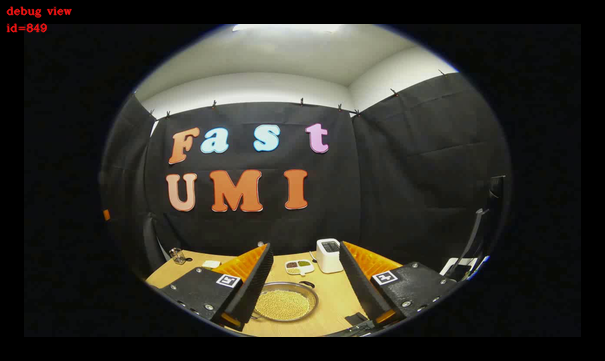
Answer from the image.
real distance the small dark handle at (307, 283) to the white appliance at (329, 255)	19.4 cm
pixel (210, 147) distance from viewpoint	77.2 cm
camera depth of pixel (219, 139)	79.1 cm
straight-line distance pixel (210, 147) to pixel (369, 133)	115.6 cm
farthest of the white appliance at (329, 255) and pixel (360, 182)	pixel (360, 182)
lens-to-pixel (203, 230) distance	73.2 cm
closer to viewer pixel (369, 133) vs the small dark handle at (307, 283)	the small dark handle at (307, 283)
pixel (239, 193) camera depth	81.3 cm
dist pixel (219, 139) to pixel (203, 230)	72.0 cm
